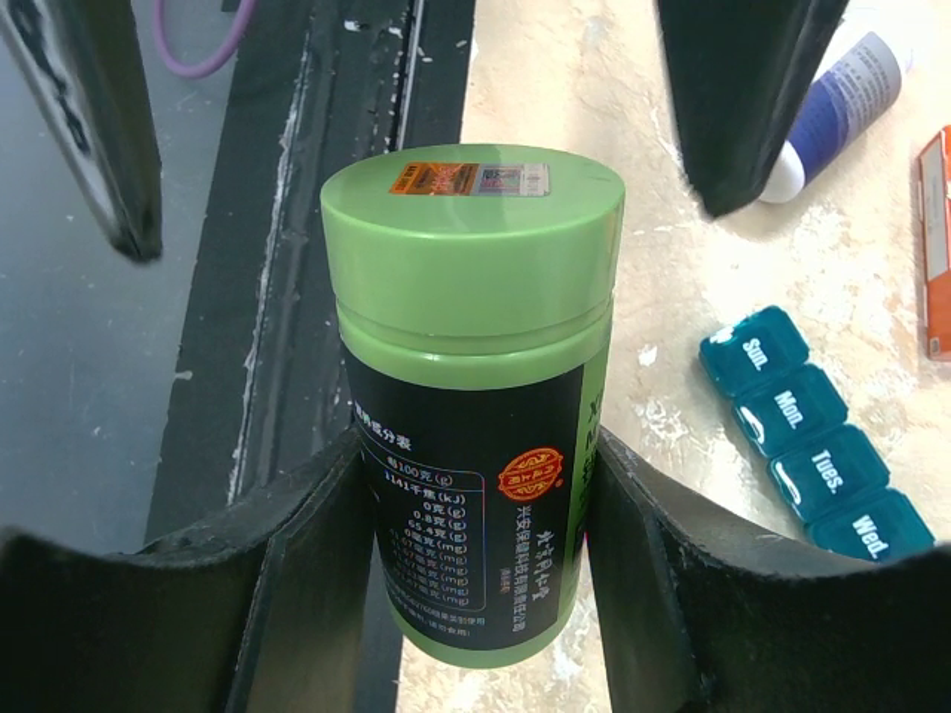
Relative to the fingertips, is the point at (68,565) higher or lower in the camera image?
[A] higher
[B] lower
[B] lower
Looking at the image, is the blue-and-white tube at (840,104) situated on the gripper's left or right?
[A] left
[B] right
[B] right
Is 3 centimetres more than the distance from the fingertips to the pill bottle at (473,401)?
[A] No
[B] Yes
[A] No
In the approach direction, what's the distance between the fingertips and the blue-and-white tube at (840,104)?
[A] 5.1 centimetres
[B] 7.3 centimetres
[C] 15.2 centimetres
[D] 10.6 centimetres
[C] 15.2 centimetres
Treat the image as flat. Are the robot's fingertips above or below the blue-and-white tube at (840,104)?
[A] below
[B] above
[A] below
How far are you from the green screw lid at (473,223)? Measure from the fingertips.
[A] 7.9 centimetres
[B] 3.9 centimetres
[A] 7.9 centimetres
